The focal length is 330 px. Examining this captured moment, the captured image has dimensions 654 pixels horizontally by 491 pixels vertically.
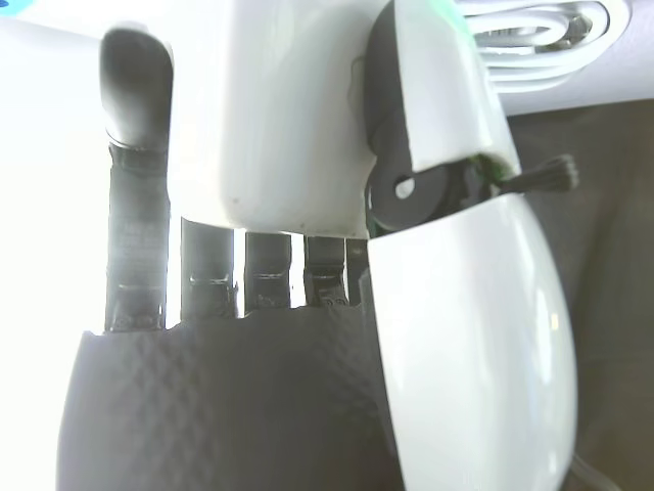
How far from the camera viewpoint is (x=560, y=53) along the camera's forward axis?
18.9 centimetres

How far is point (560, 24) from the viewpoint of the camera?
0.543ft

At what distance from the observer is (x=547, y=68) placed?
195mm

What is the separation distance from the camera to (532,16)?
161 millimetres

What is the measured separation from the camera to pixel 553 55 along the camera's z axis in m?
0.19
